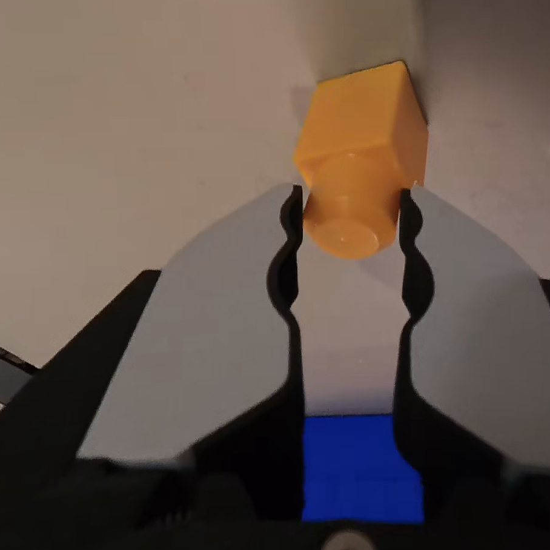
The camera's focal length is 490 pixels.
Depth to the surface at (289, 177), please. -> It's roughly 0.201 m from the lens.
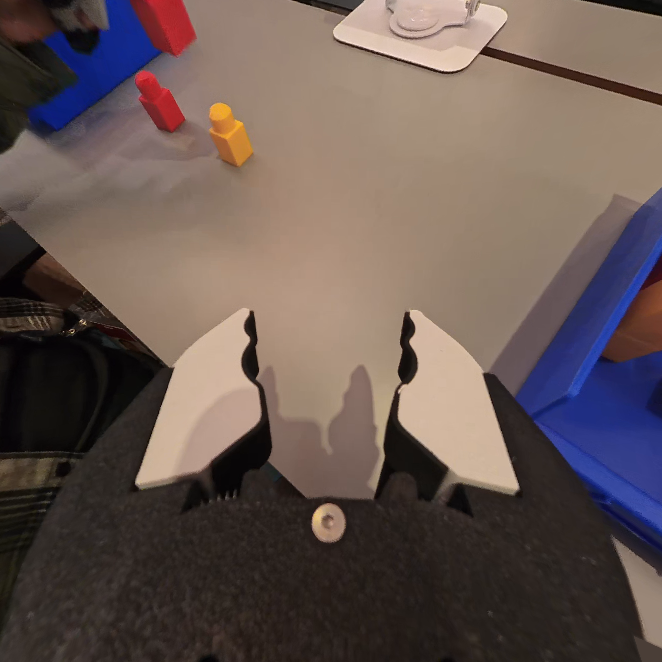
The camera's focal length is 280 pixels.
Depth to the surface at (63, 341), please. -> It's roughly 0.318 m from the lens.
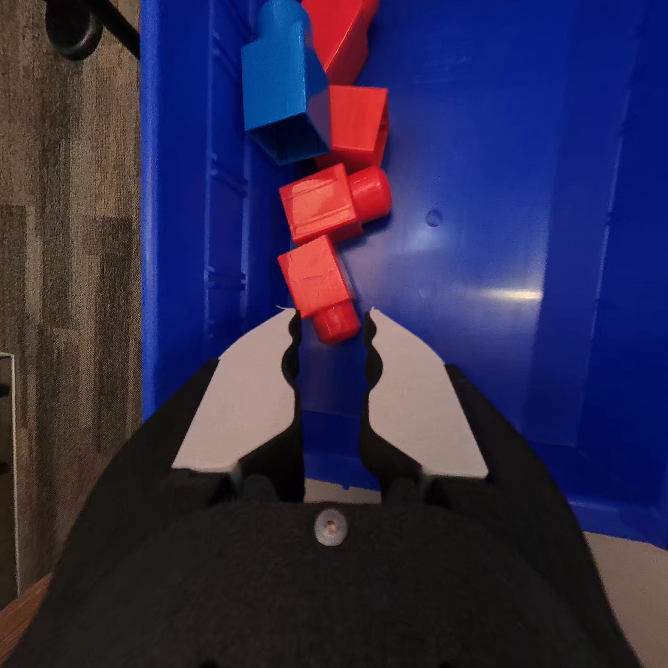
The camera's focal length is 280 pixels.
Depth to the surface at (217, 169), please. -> It's roughly 0.121 m from the lens.
